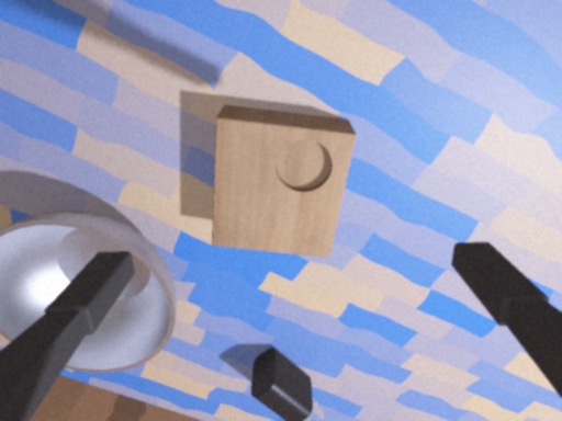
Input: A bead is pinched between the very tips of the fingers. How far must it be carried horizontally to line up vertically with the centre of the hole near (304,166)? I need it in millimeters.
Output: roughly 8 millimetres
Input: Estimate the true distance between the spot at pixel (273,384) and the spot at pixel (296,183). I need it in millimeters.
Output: roughly 142 millimetres
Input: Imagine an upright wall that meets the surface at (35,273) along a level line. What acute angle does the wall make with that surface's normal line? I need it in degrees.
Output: roughly 48 deg
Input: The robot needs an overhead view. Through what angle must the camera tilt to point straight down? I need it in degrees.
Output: roughly 28 deg
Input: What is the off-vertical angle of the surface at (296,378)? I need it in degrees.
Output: roughly 0 deg
